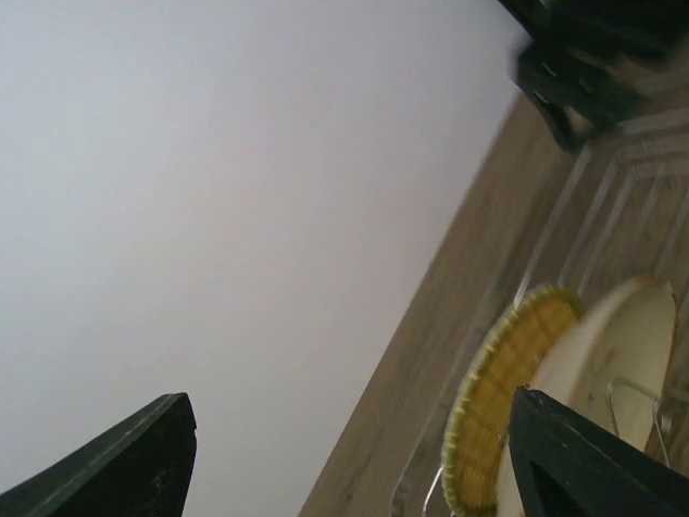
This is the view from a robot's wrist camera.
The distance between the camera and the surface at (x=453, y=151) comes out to 672mm.
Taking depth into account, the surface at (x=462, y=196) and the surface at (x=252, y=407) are 457mm apart.
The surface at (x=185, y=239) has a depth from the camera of 544mm.
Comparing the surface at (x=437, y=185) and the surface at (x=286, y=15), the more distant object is the surface at (x=437, y=185).
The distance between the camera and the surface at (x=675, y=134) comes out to 428mm.
